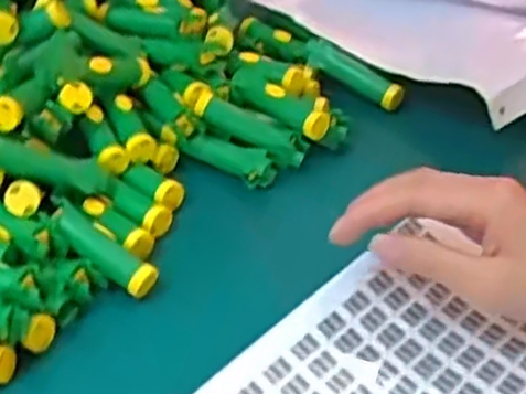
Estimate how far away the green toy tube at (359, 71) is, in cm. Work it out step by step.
Opposite edges: (305, 45), (401, 103)
Physical size ≈ 8.4 cm
Apparent size = √((401 - 305)² + (103 - 45)²) = 112 px
Focal length ≈ 830 px
Depth = focal length × physical size / apparent size = 830 × 8.4 / 112 = 62.2 cm
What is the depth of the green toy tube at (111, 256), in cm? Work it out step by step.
Opposite edges: (54, 215), (152, 288)
Physical size ≈ 7.1 cm
Apparent size = √((152 - 54)² + (288 - 215)²) = 122 px
Depth = focal length × physical size / apparent size = 830 × 7.1 / 122 = 48.3 cm
